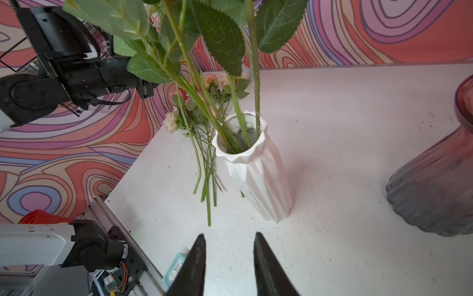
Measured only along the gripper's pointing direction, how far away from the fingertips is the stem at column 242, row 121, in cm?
14.6 centimeters
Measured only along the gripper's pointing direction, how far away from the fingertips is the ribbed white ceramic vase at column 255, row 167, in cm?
10.9 centimeters
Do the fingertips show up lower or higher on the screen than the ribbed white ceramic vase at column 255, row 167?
Lower
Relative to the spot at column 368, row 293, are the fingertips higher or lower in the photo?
Higher
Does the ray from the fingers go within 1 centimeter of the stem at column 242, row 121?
No
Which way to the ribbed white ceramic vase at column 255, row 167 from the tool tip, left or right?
Right
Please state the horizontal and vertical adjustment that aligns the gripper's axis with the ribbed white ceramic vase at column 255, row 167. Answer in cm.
Right by 3.7 centimeters and down by 2.4 centimeters
